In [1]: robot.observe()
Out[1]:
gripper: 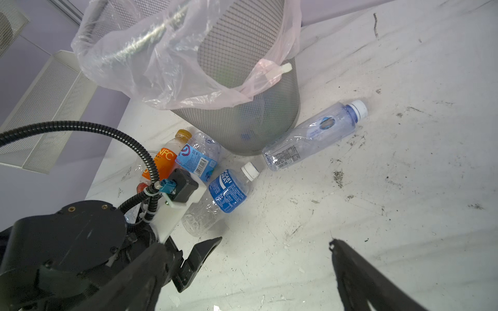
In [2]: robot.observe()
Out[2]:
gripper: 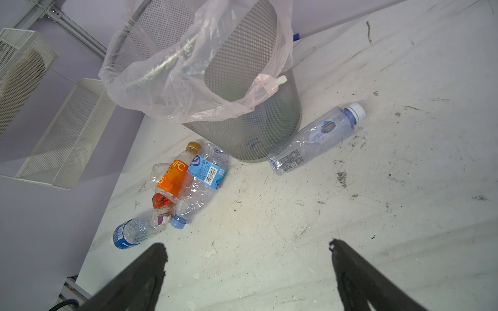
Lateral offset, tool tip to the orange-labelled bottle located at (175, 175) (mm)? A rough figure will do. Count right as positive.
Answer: -165
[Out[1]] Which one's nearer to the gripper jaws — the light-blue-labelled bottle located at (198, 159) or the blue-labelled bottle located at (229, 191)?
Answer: blue-labelled bottle
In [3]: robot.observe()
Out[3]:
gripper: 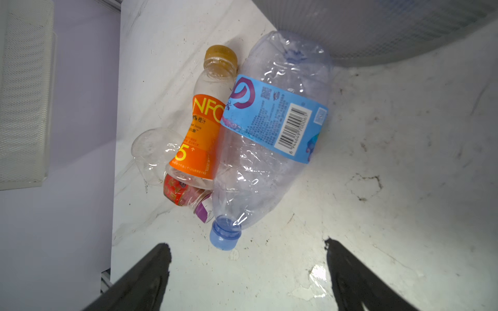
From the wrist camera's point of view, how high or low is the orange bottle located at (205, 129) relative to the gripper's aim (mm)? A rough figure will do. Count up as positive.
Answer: 27
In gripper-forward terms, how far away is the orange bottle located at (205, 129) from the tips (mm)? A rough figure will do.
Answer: 103
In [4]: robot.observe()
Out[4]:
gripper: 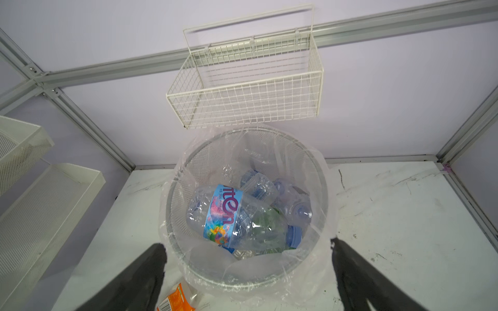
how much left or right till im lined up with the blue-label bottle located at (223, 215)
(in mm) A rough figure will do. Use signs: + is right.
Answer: -35
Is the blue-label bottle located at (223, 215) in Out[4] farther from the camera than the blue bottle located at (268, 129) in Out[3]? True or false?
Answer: True.
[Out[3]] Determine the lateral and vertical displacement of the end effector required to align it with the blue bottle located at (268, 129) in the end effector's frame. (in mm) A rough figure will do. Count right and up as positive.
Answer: (22, 34)
